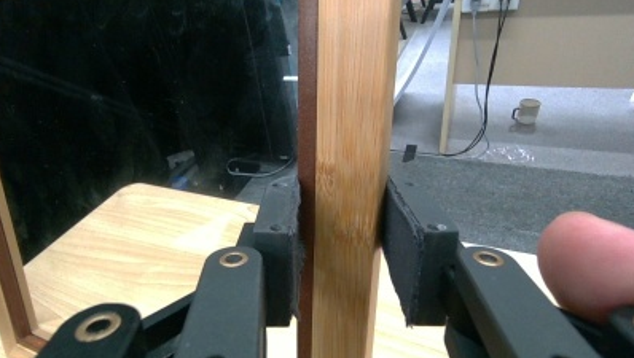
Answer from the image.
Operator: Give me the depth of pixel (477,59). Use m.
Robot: Around 1.296 metres.
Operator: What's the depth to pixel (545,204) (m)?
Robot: Roughly 1.281 metres from the viewpoint.
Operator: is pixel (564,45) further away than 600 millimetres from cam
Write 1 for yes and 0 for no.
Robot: 1
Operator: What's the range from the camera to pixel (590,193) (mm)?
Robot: The depth is 1300 millimetres.
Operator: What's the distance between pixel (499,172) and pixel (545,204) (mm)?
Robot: It comes to 229 millimetres.
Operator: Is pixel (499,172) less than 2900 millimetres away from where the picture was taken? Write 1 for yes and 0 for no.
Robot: 1
